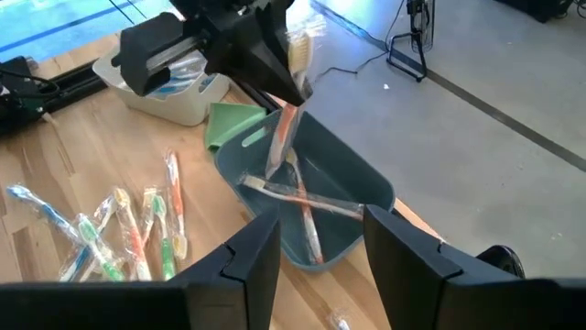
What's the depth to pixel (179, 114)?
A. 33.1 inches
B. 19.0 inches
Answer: B.
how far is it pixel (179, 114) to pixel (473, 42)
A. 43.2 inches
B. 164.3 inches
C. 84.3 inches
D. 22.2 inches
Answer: C.
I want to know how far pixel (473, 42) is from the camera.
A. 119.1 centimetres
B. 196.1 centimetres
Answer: B.
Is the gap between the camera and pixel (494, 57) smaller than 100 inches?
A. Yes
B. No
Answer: A.
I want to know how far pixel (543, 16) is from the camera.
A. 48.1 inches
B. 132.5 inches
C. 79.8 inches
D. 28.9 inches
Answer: C.
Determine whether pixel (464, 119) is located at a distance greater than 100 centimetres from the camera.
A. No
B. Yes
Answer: B.
